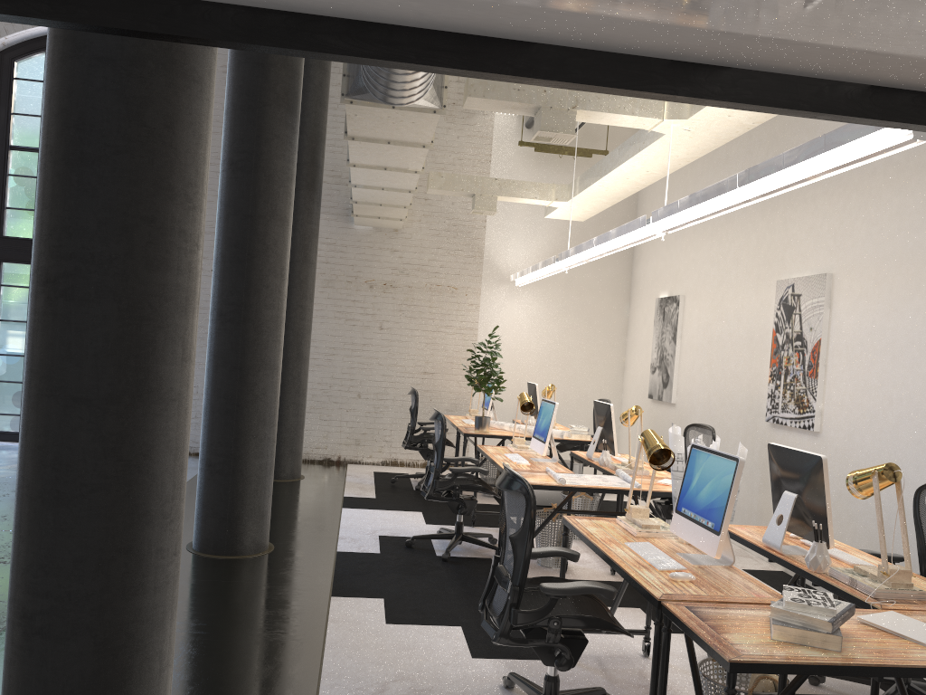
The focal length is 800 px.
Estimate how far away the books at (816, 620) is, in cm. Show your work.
Edges: (770, 614), (854, 614)
Actual span ≈ 27.2 cm
Apparent span = 854 - 770 = 84 px
Depth = focal length × actual span / apparent span = 800 × 27.2 / 84 = 259.0 cm
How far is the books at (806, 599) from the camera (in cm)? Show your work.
Edges: (782, 595), (836, 605)
Actual span ≈ 17.6 cm
Apparent span = √((836 - 782)² + (605 - 595)²) = 55 px
Depth = focal length × actual span / apparent span = 800 × 17.6 / 55 = 256.0 cm
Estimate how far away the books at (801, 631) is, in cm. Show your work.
Edges: (770, 621), (841, 647)
Actual span ≈ 24.7 cm
Apparent span = √((841 - 770)² + (647 - 621)²) = 76 px
Depth = focal length × actual span / apparent span = 800 × 24.7 / 76 = 260.0 cm
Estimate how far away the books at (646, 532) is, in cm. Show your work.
Edges: (616, 518), (676, 536)
Actual span ≈ 31.4 cm
Apparent span = √((676 - 616)² + (536 - 518)²) = 63 px
Depth = focal length × actual span / apparent span = 800 × 31.4 / 63 = 398.7 cm
